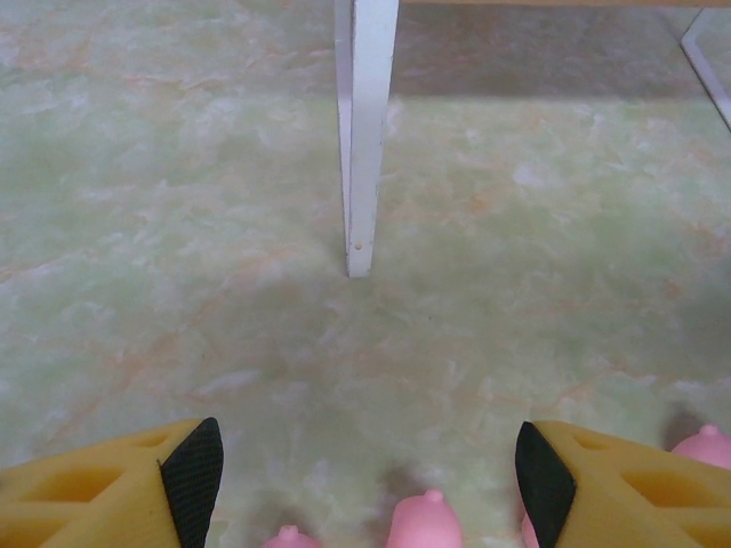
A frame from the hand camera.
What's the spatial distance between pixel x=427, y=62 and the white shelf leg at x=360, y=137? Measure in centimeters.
Approximately 21.7 cm.

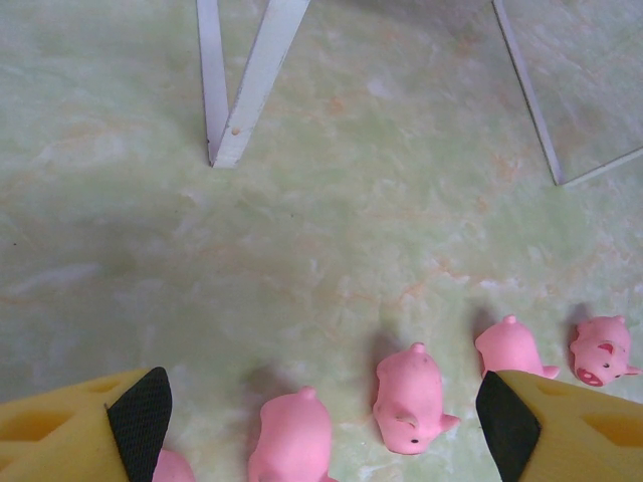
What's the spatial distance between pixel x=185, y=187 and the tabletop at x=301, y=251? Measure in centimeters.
Approximately 6.5 cm.

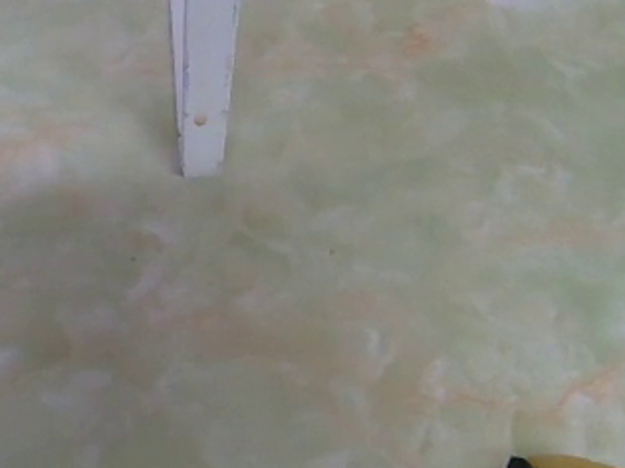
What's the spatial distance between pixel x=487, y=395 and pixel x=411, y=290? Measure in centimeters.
Approximately 3.5 cm.

